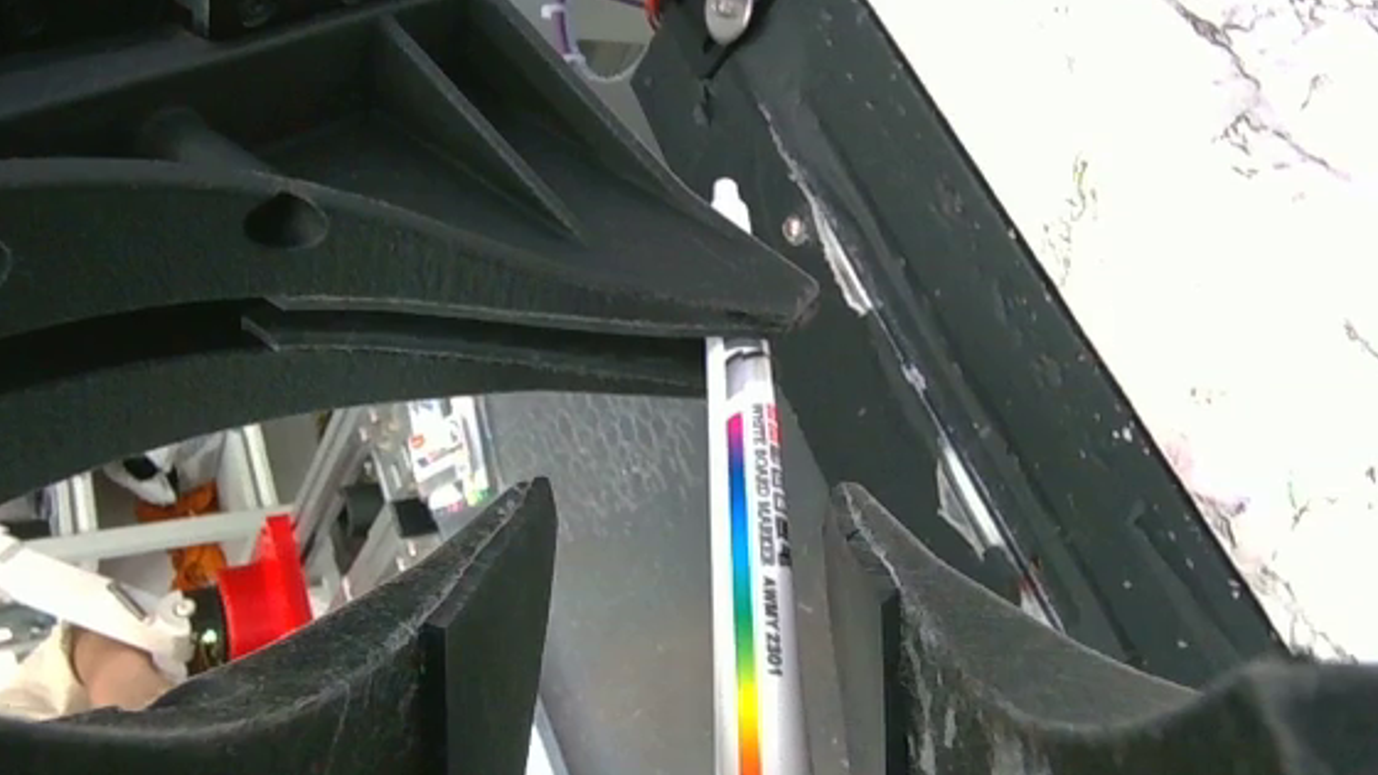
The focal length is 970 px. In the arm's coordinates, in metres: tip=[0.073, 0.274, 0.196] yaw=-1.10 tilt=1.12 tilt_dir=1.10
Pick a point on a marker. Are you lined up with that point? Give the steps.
Marker: at (759, 712)
Going straight down, the gripper lands at: (1225, 417)
Offset right in the image ≈ 0.041 m (measured parallel to the ground, though from here the point appears left of the landing spot)
Offset up in the image ≈ -0.015 m
Image right, in the arm's axes = (cos(yaw), sin(yaw)) = (cos(-1.10), sin(-1.10)) = (0.454, -0.891)
Image up, in the arm's axes = (-sin(yaw), cos(yaw)) = (0.891, 0.454)
Move = offset right * image right + offset up * image up = 0.041 * (0.454, -0.891) + (-0.015) * (0.891, 0.454) = (0.005, -0.043) m
Goal = tip + move = (0.073, 0.274) + (0.005, -0.043) = (0.078, 0.231) m
Length of the move = sqrt(0.005^2 + (-0.043)^2) = 0.043 m
Lined up (within 0.02 m)? 0.043 >= 0.02, so no
